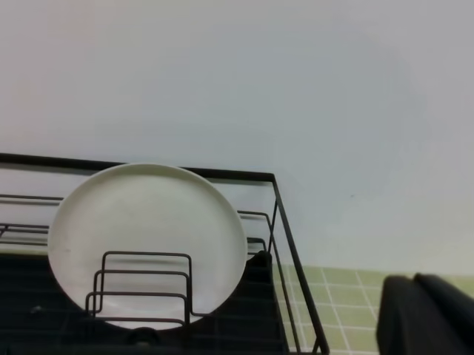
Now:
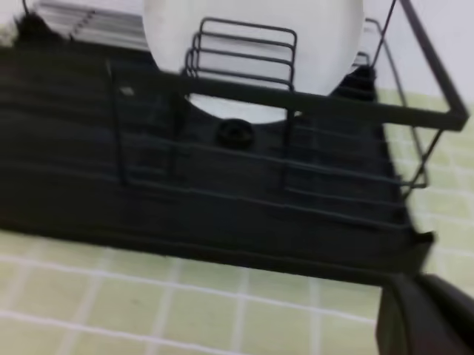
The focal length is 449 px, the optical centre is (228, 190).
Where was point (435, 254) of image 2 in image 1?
out of view
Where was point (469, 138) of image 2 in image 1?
[359, 313]
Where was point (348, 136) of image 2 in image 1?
[250, 328]
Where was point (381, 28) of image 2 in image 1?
[270, 222]
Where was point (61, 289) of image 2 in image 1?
out of view
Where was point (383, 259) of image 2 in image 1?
out of view
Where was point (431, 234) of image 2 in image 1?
out of view
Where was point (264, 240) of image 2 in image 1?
out of view
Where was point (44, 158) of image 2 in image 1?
out of view
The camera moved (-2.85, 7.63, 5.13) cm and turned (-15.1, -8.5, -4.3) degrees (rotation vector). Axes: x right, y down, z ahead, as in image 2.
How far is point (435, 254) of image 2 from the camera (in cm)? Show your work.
Same point in image 1: out of view, so can't triangulate
Depth ≈ 36.3 cm
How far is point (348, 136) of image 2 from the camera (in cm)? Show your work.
Same point in image 1: (250, 328)
Lens distortion: small
With the camera's turn undone = (250, 328) rotated by (15.1, 8.5, 4.3) degrees = (310, 210)
Parallax in y = 210 − 136 = 74 px
Pixels from centre = 210 − 190 = 20 px
Depth = (focal length × move down − pixels from centre × move ahead) ÷ parallax = (449 × 7.63 − 20 × 5.13) ÷ 74 = (3425.87 − 102.6) ÷ 74 = 3323.27 ÷ 74 = 44.9 cm
